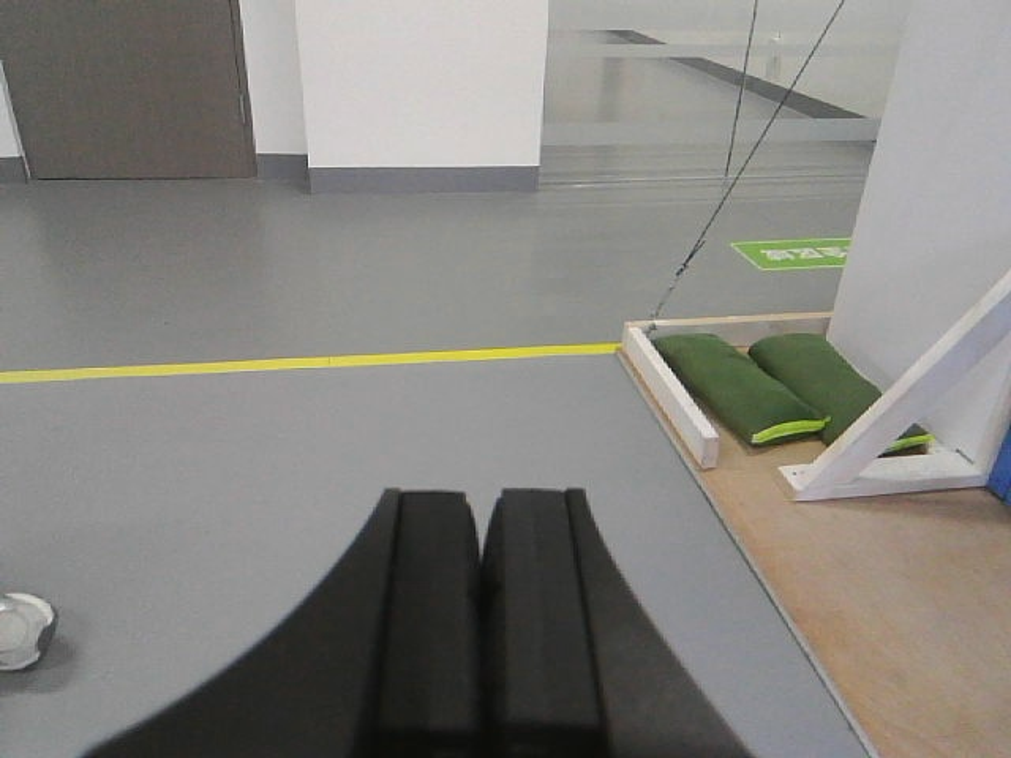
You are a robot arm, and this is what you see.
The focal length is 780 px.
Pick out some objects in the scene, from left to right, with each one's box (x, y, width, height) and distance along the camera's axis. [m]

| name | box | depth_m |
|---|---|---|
| white wooden frame | [621, 270, 390, 231] | 1.463 |
| green sandbag | [654, 333, 172, 112] | 1.638 |
| brown wooden board | [698, 436, 313, 322] | 1.268 |
| green floor sign | [731, 238, 120, 34] | 2.712 |
| green sandbag | [749, 333, 183, 119] | 1.807 |
| blue box | [987, 431, 24, 71] | 1.499 |

